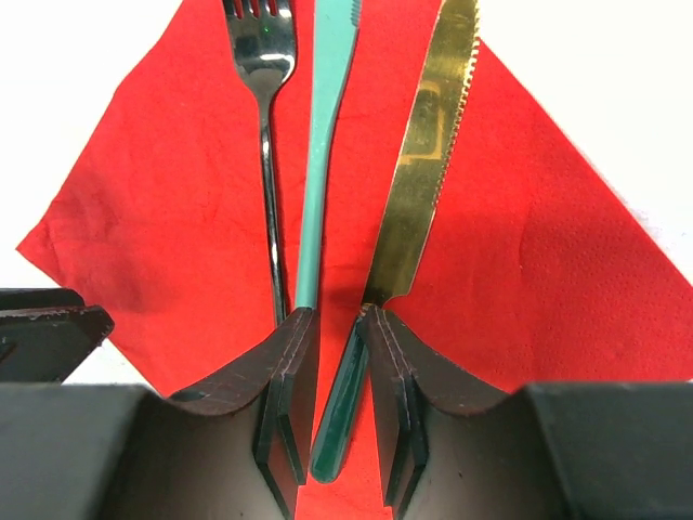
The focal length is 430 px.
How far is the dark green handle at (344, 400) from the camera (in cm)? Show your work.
True span: about 1.1 cm
Edges: (330, 396), (358, 405)
Span in the image = sqrt((358 - 330)^2 + (405 - 396)^2) = 29 px
Distance from the camera = focal length * true span / span in the image = 430 * 1.1 / 29 = 16.3 cm
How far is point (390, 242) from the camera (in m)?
0.15
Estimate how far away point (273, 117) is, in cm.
14.9
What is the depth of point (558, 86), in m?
0.12
